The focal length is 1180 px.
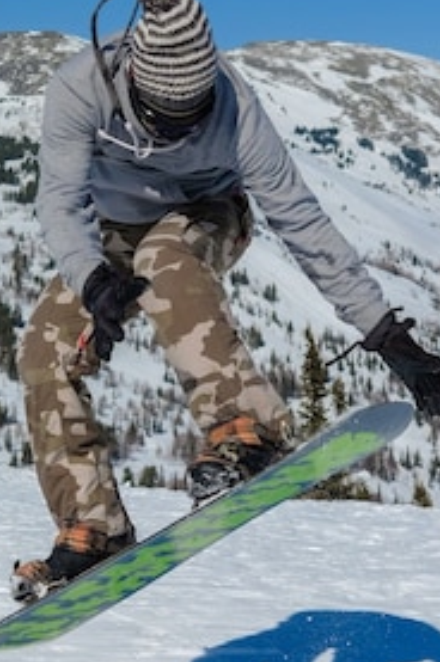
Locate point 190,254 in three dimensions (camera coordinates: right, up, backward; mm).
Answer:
(-133, 338, -5230)

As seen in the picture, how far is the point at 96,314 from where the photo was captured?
4.69 metres

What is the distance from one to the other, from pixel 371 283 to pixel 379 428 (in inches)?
25.1

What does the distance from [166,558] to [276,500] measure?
1.72 feet

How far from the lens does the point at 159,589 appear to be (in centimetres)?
877

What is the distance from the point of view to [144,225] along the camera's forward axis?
17.8ft

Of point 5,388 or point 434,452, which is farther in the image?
point 434,452

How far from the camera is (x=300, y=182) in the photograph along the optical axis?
531 centimetres

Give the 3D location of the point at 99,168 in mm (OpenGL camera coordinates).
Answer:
(-535, 721, -5219)

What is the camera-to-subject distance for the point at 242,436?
4.93 m

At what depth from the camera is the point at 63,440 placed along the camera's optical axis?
521cm

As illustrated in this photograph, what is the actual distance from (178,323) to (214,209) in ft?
2.18

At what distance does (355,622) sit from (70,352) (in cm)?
355

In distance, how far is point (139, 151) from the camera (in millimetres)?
5020

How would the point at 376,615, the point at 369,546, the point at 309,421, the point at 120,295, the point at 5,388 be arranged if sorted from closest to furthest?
the point at 120,295
the point at 376,615
the point at 369,546
the point at 309,421
the point at 5,388

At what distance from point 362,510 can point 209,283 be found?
9.08 meters

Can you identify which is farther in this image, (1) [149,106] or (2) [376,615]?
(2) [376,615]

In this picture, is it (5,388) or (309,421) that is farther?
(5,388)

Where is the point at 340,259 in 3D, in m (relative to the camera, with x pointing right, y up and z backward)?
(0.53, 0.32, -5.28)

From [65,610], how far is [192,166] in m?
1.99

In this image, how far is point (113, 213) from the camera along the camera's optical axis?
17.6ft

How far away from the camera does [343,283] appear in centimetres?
530

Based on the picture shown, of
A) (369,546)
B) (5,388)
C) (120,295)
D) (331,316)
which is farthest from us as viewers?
(331,316)
